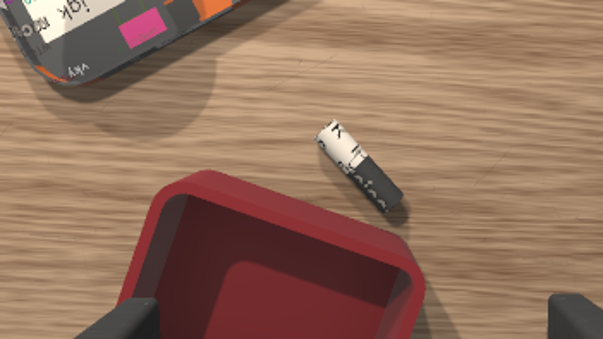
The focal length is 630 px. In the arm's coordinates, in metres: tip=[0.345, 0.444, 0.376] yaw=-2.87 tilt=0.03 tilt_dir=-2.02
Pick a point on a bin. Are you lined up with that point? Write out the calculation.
Bin: at (274, 317)
Going straight down, the gripper lands at: (341, 177)
Gap right in the picture ≈ -0.046 m
Gap up in the picture ≈ -0.090 m
Picture right, in the arm's axes = (cos(yaw), sin(yaw)) = (cos(-2.87), sin(-2.87)) = (-0.963, -0.268)
Picture up, in the arm's axes = (-sin(yaw), cos(yaw)) = (0.268, -0.963)
Move = gap right * picture right + gap up * picture up = -0.046 * (-0.963, -0.268) + (-0.090) * (0.268, -0.963) = (0.020, 0.099) m
Target = tip + move = (0.345, 0.444) + (0.020, 0.099) = (0.365, 0.543) m
Length of the move = sqrt(0.020^2 + 0.099^2) = 0.101 m
Lined up (within 0.02 m)? 0.101 >= 0.02, so no
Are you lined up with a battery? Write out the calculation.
Battery: at (359, 166)
Going straight down, the gripper lands at: (341, 177)
Gap right in the picture ≈ 0.012 m
Gap up in the picture ≈ 0.008 m
Picture right, in the arm's axes = (cos(yaw), sin(yaw)) = (cos(-2.87), sin(-2.87)) = (-0.963, -0.268)
Picture up, in the arm's axes = (-sin(yaw), cos(yaw)) = (0.268, -0.963)
Move = gap right * picture right + gap up * picture up = 0.012 * (-0.963, -0.268) + 0.008 * (0.268, -0.963) = (-0.009, -0.011) m
Target = tip + move = (0.345, 0.444) + (-0.009, -0.011) = (0.336, 0.433) m
Length of the move = sqrt((-0.009)^2 + (-0.011)^2) = 0.014 m
Lined up (within 0.02 m)? 0.014 < 0.02, so yes
